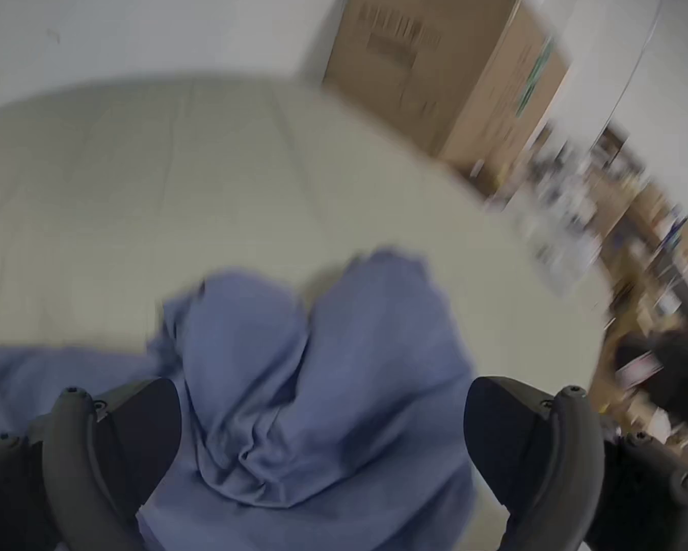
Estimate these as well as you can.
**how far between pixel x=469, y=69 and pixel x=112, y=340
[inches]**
around 32.5 inches

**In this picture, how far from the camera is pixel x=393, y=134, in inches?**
around 29.6 inches

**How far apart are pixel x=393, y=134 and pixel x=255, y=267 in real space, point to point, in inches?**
around 23.7 inches

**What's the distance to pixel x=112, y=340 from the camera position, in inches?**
around 9.1 inches

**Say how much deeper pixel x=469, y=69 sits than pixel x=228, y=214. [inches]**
around 4.0 inches

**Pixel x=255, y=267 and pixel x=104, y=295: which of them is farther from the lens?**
pixel x=255, y=267

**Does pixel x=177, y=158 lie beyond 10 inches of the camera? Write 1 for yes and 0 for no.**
1

